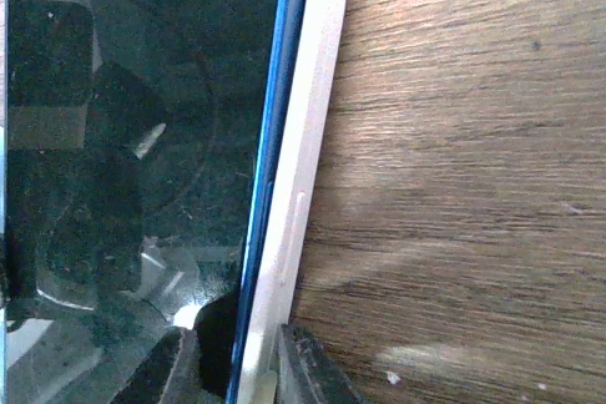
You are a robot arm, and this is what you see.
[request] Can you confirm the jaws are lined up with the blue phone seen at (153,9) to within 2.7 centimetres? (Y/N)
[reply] N
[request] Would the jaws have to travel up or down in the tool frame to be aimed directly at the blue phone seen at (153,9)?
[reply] up
